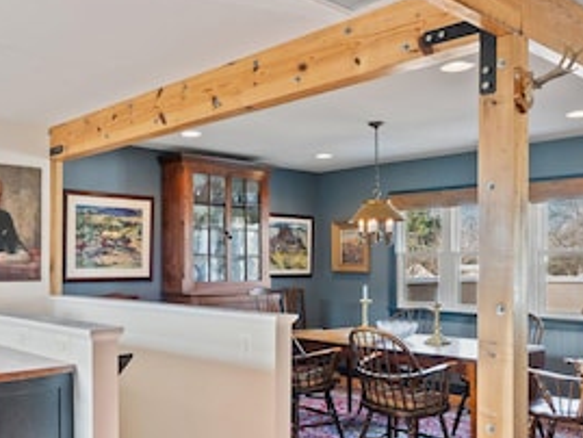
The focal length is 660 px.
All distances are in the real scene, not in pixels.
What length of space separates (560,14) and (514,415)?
5.26 ft

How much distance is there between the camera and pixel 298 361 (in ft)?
16.1

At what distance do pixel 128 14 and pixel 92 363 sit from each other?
1.53 meters

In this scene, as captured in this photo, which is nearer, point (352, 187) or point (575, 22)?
point (575, 22)

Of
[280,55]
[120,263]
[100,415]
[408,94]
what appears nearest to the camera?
[100,415]

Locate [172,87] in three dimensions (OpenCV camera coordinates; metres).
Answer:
(-0.75, -0.81, 4.06)

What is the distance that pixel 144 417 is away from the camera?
162 inches

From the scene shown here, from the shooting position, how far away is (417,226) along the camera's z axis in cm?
738

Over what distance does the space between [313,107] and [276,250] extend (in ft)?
10.5

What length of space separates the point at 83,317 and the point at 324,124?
8.06 feet

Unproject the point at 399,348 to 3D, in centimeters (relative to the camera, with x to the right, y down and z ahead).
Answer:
(66, 82, 418)

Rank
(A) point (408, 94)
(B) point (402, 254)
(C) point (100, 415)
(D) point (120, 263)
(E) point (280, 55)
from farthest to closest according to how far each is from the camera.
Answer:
(B) point (402, 254) → (D) point (120, 263) → (A) point (408, 94) → (E) point (280, 55) → (C) point (100, 415)

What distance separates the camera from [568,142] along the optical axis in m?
6.20

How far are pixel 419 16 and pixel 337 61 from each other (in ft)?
1.48

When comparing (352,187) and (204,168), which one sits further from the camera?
(352,187)

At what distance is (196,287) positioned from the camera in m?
6.22

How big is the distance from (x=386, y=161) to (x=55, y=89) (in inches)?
167

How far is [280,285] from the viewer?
7.79m

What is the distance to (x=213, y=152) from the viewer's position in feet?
22.2

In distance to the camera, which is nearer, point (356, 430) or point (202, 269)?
point (356, 430)

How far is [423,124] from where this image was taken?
5.48 m

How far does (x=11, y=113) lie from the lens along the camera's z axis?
4687 millimetres

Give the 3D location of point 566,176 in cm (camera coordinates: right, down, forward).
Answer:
(240, -36, 617)
